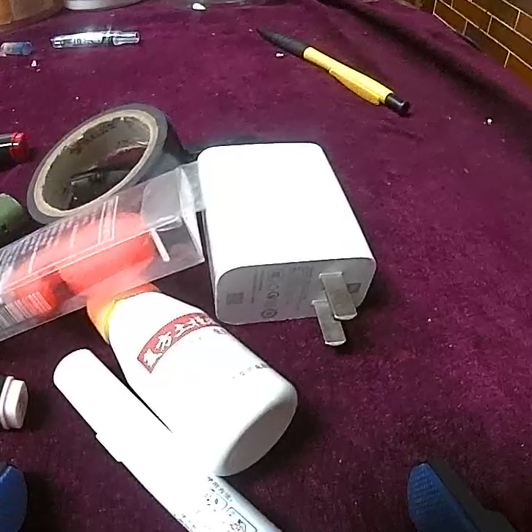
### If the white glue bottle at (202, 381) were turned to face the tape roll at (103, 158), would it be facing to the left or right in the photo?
left

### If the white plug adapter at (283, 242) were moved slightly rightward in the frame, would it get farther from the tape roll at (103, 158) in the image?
yes

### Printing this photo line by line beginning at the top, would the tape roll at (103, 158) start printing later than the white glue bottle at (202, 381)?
no

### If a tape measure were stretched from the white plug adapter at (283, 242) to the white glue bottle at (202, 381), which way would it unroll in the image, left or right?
left

